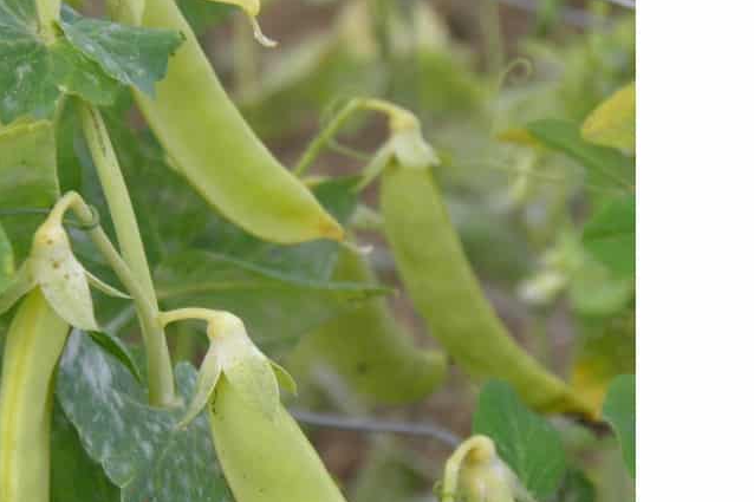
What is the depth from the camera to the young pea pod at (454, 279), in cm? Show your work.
Edge pixels: (388, 106), (579, 419)
Real span across the view ≈ 9.2 cm
Apparent span = √((579 − 388)² + (419 − 106)²) = 367 px
Focal length ≈ 2810 px
Depth = focal length × real span / apparent span = 2810 × 9.2 / 367 = 70.4 cm
